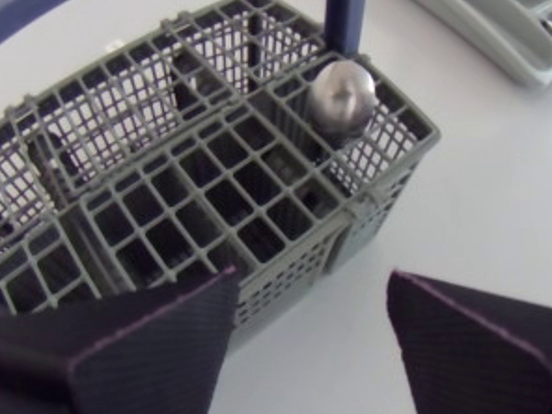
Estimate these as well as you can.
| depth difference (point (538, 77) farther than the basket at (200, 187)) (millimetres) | 159 |
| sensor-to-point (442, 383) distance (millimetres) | 72 |
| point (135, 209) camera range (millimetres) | 167 |
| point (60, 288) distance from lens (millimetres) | 149 |
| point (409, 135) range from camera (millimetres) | 187 |
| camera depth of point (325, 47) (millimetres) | 209 |
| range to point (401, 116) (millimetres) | 198 |
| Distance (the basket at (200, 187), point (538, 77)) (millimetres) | 345 |
